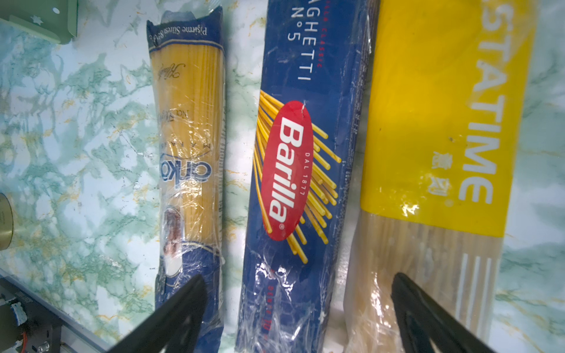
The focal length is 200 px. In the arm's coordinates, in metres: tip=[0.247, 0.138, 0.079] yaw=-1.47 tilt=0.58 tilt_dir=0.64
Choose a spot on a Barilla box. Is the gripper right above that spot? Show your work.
Barilla box: pixel (299, 168)
Going straight down, the gripper lands at: (312, 258)
Error right in the image: about -0.007 m
Error up in the image: about 0.054 m
Image right, in the arm's axes = (cos(yaw), sin(yaw)) = (cos(-1.47), sin(-1.47)) = (0.101, -0.995)
Image up, in the arm's axes = (-sin(yaw), cos(yaw)) = (0.995, 0.101)
Move = error right * image right + error up * image up = -0.007 * (0.101, -0.995) + 0.054 * (0.995, 0.101) = (0.053, 0.012) m
Goal = tip + move = (0.247, 0.138) + (0.053, 0.012) = (0.300, 0.150) m
Distance to move = sqrt(0.053^2 + 0.012^2) = 0.054 m
Lined up (within 0.02 m)? 0.054 >= 0.02, so no
